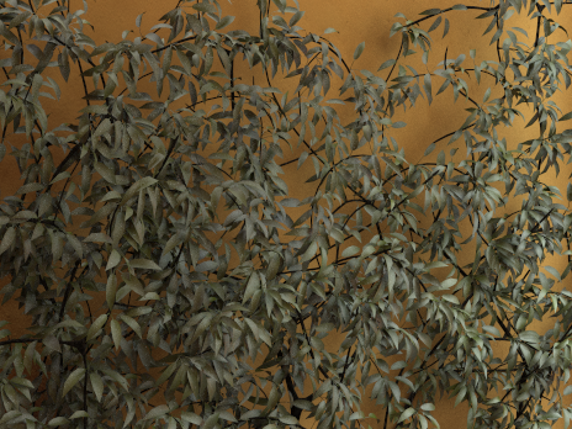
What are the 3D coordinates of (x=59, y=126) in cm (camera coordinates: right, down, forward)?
(-61, -24, 293)

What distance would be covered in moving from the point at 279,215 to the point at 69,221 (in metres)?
0.68

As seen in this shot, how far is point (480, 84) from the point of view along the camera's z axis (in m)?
3.84

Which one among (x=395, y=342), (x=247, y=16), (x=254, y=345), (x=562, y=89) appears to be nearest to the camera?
(x=254, y=345)

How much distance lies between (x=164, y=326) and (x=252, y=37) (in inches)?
35.5

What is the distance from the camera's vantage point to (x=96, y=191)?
290cm

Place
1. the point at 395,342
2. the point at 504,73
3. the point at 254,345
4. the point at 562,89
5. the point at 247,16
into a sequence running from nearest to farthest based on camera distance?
the point at 254,345 < the point at 395,342 < the point at 247,16 < the point at 504,73 < the point at 562,89

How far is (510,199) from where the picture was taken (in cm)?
393

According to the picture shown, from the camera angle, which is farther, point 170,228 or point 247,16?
point 247,16

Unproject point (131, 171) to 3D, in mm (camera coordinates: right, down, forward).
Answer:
(-418, -115, 2947)

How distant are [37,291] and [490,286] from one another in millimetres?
1471

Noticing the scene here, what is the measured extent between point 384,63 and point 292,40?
0.41 m

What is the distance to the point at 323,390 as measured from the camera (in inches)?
123

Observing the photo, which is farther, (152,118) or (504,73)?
(504,73)

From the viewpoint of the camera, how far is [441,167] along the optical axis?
129 inches

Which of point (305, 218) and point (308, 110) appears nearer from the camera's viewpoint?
point (305, 218)

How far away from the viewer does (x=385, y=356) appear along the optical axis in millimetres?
3326

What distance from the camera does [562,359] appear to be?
3633mm

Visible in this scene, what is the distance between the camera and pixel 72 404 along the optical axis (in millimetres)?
2937

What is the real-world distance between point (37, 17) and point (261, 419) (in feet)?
4.25

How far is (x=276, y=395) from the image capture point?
3.04 meters

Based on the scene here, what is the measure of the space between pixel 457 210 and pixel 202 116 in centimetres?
97

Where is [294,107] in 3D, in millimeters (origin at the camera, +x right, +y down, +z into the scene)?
(25, -329, 3355)
